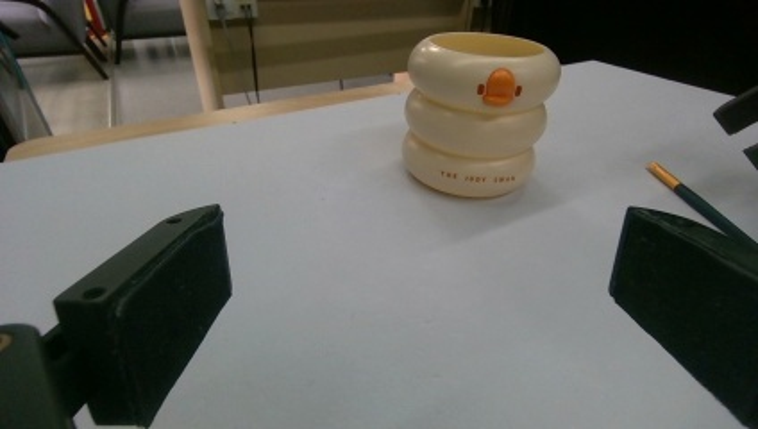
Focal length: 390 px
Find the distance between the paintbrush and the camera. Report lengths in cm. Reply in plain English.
From the look of it, the paintbrush is 28.8 centimetres from the camera.
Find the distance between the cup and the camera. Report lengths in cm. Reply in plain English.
From the look of it, the cup is 25.1 centimetres from the camera.
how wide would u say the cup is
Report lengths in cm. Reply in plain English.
To fit around the cup, the fingers should spread 9.8 centimetres.
